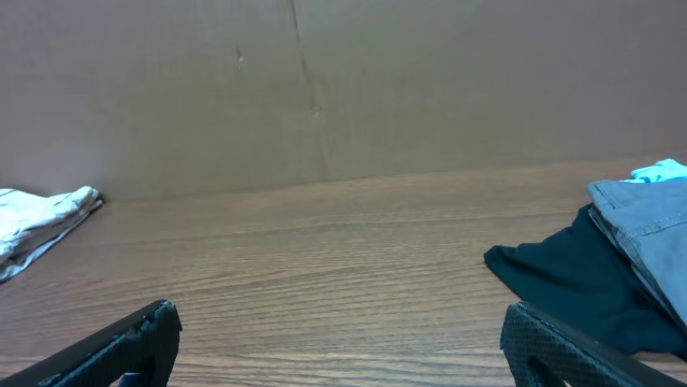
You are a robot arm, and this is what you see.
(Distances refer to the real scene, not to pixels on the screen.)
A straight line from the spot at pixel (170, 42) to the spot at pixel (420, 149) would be 443 millimetres long.
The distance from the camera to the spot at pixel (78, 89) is 606 millimetres.
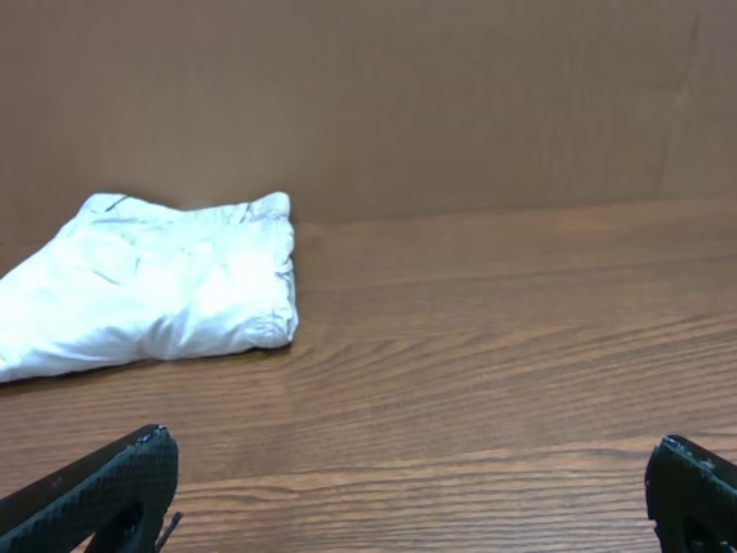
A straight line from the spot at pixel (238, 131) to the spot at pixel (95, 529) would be 537 millimetres long.
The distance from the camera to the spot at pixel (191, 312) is 400 millimetres.
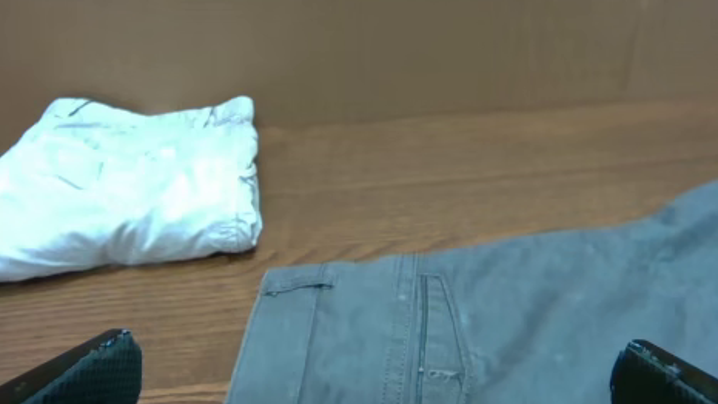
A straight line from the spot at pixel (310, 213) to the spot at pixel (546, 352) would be 232 millimetres long.
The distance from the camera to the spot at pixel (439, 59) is 574 millimetres.
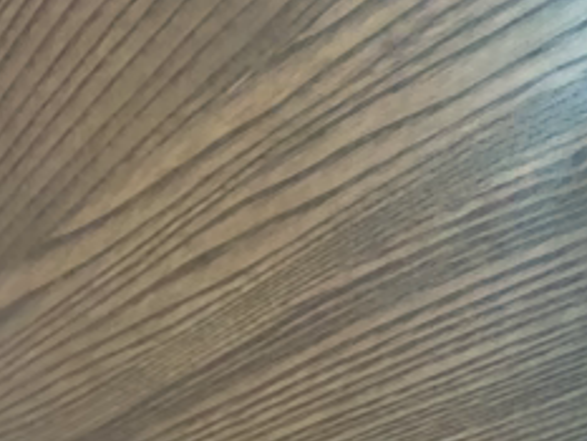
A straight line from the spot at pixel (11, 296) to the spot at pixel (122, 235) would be 71 millimetres long.
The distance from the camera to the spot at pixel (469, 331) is 245 millimetres.
